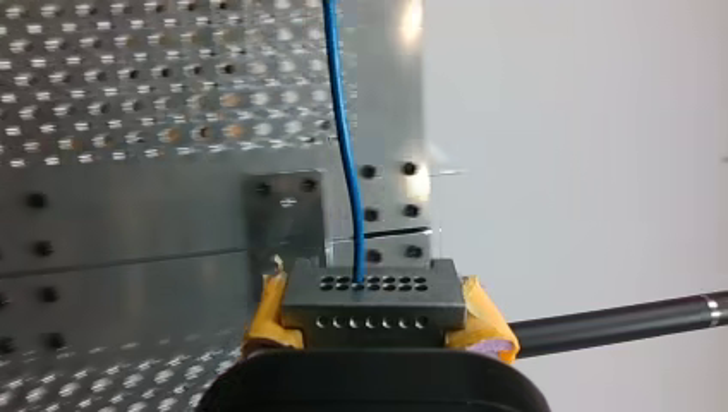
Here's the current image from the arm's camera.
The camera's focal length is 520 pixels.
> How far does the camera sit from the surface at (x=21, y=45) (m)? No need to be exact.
about 0.32 metres
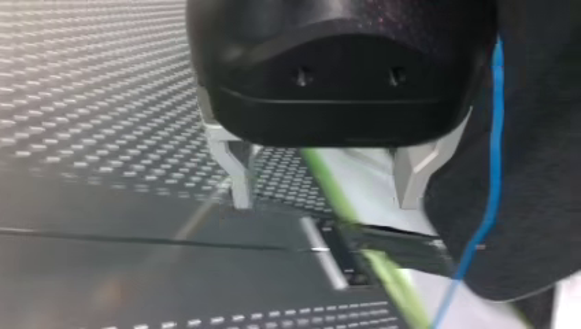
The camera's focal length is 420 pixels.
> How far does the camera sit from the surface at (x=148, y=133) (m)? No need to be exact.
about 0.41 metres
